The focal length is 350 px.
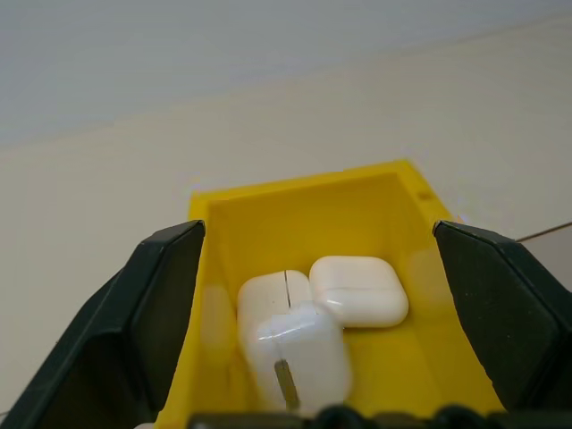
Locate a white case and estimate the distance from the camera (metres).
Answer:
[295,358], 0.157 metres

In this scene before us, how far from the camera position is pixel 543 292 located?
64 mm

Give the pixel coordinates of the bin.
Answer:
(295, 199)

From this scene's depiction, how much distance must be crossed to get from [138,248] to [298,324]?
0.109 metres

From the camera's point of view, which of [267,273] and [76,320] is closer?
[76,320]

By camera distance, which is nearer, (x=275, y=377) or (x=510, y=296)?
(x=510, y=296)

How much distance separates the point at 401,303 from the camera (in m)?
0.167

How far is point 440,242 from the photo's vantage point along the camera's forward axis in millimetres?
99

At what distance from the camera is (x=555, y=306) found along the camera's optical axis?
0.201 ft

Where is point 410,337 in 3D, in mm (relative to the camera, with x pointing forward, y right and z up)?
(173, 61, -60)

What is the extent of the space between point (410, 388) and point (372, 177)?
0.320ft

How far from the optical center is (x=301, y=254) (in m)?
0.188

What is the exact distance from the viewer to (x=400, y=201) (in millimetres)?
169

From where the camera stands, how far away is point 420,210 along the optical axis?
15.1 centimetres

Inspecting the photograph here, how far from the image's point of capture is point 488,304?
0.077m

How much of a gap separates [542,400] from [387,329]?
11.6 centimetres

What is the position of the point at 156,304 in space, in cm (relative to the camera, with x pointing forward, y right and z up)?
(6.6, -2.4, -1.7)

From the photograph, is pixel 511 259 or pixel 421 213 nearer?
pixel 511 259

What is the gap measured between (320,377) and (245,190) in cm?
9.2
